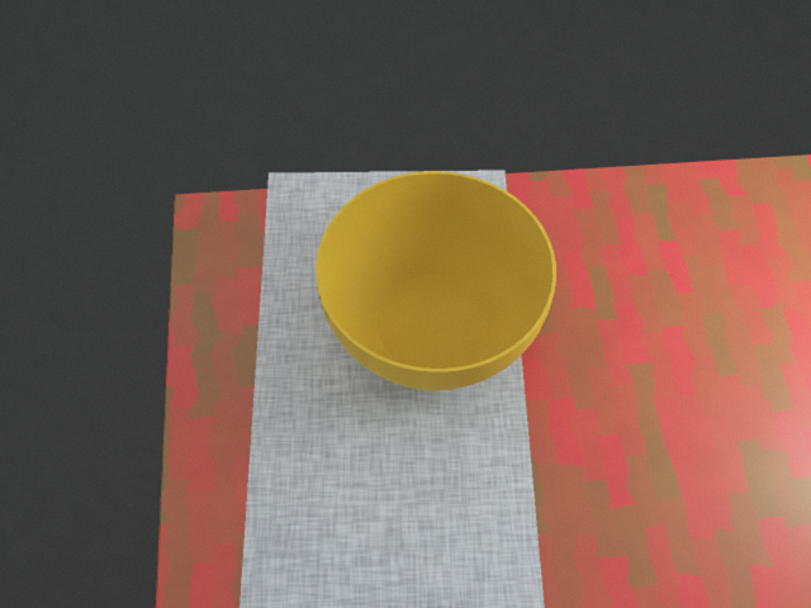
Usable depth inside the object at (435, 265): 110 millimeters
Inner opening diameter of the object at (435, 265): 230 millimeters
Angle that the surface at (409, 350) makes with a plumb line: 90°
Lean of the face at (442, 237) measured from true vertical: 39°
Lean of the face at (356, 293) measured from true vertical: 42°
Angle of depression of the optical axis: 59°
